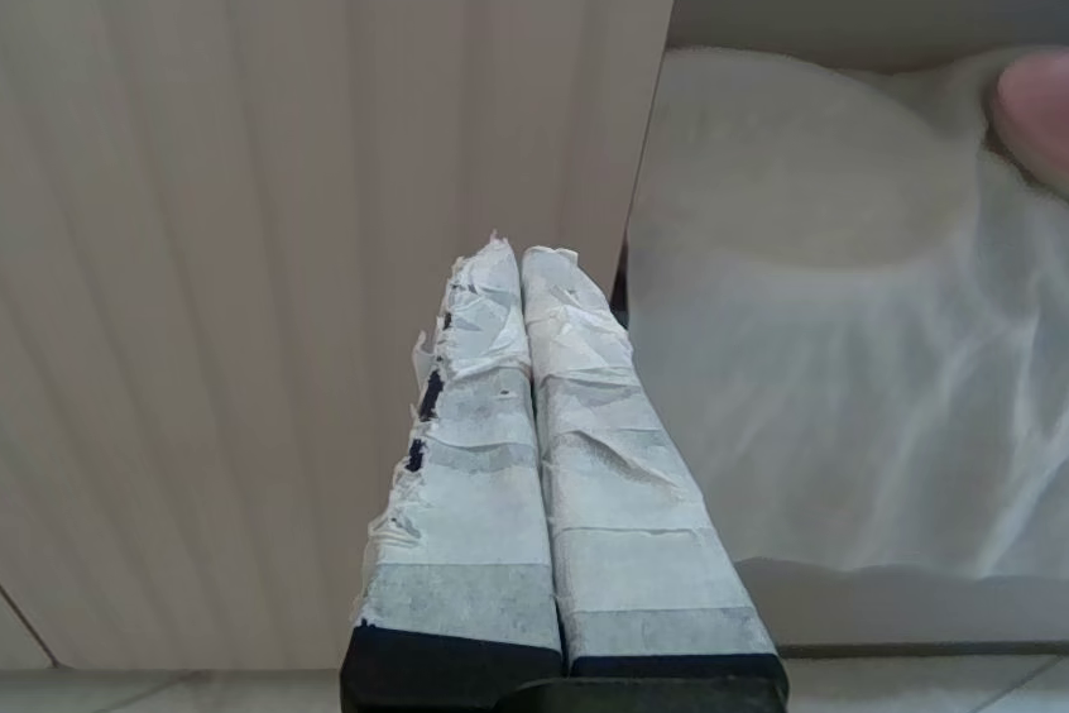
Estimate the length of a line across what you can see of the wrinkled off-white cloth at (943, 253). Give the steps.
Physical size ≈ 36.8 cm
Edges: (940, 570), (946, 68)
Size in pixels = √((946 − 940)² + (570 − 68)²) = 502 px
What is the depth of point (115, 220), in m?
0.36
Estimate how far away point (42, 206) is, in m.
0.36
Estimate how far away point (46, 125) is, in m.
0.33
